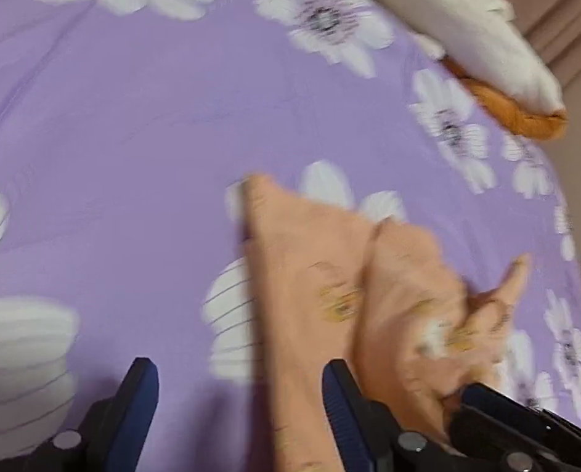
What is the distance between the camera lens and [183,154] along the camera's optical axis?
0.249 meters

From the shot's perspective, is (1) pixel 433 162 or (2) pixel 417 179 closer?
(2) pixel 417 179

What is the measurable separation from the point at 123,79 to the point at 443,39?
0.700 metres

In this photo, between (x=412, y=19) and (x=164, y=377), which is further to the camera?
(x=412, y=19)

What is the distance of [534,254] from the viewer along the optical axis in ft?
2.083

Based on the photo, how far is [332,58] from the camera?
0.522 metres

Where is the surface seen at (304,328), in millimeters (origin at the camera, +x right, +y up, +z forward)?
(8, -52, 212)

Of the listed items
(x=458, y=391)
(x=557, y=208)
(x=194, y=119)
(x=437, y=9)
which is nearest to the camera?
(x=458, y=391)

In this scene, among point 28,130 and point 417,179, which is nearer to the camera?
point 28,130

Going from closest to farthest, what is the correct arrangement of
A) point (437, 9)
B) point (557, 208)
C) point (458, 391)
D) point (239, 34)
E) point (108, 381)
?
point (108, 381) < point (458, 391) < point (239, 34) < point (437, 9) < point (557, 208)

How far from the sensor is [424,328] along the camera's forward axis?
200 millimetres

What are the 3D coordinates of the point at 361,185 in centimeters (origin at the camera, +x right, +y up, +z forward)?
(6.9, 4.9, 35.9)

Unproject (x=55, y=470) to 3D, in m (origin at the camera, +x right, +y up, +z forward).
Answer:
(-0.047, -0.047, 0.055)

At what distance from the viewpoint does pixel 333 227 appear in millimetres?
286

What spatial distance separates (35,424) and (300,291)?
0.164m

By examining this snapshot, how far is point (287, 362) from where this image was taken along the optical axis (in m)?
0.186

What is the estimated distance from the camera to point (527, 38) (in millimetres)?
1235

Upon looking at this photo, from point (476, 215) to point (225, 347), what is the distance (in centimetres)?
45.3

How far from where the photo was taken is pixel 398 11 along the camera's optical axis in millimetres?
718

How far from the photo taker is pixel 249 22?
448 mm

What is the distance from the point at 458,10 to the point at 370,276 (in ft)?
2.204

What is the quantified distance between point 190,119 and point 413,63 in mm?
506

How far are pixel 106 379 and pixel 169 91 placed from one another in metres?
0.227
